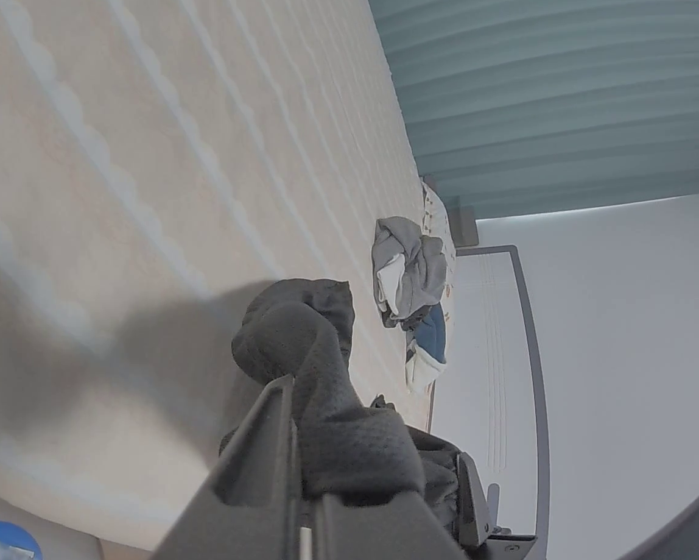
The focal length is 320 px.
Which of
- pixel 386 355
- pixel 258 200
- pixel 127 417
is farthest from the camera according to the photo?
pixel 386 355

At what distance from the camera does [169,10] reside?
0.16 metres

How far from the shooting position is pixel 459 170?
1.74 m

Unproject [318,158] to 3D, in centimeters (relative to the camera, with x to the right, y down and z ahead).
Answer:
(-4.1, -16.4, 40.6)

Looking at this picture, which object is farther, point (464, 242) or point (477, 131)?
point (464, 242)

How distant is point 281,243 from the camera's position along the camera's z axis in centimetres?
31.8

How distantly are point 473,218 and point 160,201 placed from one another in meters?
1.98

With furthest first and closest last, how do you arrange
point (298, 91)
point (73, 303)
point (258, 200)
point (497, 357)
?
point (497, 357) > point (298, 91) > point (258, 200) > point (73, 303)

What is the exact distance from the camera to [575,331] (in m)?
1.25

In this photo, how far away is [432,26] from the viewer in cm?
118.0

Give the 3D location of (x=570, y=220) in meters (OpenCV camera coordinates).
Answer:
(1.325, -0.297, 1.684)

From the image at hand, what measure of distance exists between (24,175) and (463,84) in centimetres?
173.6

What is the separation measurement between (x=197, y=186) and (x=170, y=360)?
125 mm

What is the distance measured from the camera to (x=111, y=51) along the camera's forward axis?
0.414ft

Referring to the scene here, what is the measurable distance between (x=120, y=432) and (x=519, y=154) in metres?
1.96

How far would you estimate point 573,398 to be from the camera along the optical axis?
1.07 metres

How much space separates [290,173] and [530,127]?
166.8 centimetres

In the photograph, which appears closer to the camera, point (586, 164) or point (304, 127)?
point (304, 127)

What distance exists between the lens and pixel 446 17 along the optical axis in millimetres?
1136

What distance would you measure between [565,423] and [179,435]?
1297 mm

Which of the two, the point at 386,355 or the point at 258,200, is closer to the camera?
the point at 258,200

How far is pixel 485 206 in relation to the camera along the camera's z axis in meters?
1.89

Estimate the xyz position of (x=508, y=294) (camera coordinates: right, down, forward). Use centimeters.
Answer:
(76.3, 8.5, 146.9)
